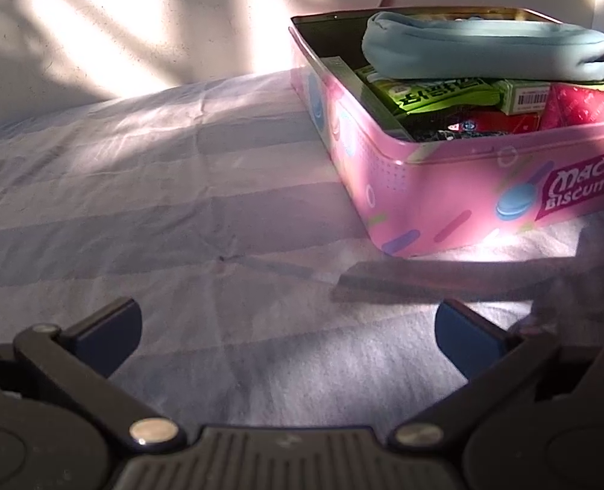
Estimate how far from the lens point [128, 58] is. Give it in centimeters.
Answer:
approximately 45.5 centimeters
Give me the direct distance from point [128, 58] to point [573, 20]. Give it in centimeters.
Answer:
approximately 62.9 centimeters
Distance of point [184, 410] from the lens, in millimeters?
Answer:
approximately 188 millimeters
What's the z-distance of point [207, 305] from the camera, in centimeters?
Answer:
approximately 23.4 centimeters
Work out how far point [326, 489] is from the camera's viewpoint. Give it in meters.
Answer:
approximately 0.053 meters
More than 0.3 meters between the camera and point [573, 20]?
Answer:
yes
